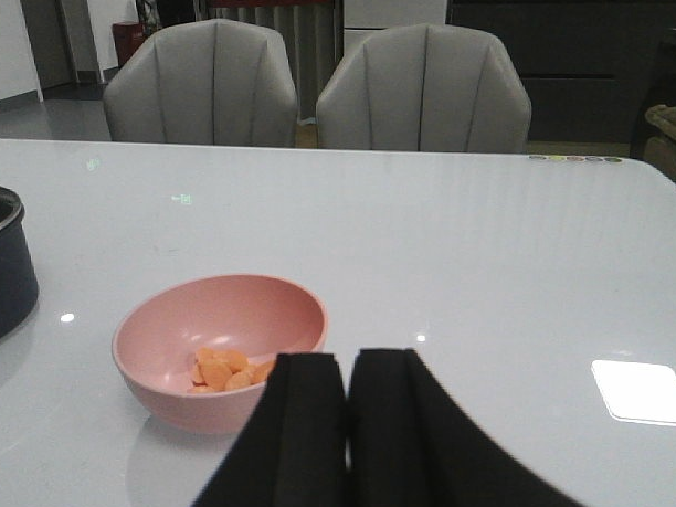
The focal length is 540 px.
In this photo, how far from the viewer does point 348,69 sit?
4.097 feet

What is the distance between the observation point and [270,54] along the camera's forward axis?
1.310 meters

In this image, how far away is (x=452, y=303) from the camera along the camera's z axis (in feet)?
1.582

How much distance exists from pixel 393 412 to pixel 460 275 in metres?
0.451

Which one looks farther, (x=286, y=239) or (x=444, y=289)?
(x=286, y=239)

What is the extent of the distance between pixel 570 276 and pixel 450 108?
82.6cm

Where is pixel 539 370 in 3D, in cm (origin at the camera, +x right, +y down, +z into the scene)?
(14.7, 8.5, 40.1)

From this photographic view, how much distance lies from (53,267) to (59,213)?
154 millimetres

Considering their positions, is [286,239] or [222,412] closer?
[222,412]

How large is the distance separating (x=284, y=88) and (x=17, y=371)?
0.996 meters

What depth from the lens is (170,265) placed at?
0.546 meters

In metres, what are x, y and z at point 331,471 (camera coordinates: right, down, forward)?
(-0.001, 0.030, 0.077)

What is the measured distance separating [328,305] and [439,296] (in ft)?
0.330

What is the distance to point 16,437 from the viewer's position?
1.128 ft

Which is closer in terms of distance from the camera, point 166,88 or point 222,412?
point 222,412

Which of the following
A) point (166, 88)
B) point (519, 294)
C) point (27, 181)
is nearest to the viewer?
point (519, 294)

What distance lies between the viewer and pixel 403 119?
4.273 feet

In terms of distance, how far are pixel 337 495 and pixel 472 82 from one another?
4.182ft

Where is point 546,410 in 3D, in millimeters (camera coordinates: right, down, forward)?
(138, 104, 365)

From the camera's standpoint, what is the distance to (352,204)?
27.22 inches

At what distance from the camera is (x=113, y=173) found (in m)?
0.801

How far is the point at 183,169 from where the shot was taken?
0.821m

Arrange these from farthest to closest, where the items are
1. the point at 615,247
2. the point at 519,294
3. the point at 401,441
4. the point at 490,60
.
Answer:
the point at 490,60 → the point at 615,247 → the point at 519,294 → the point at 401,441
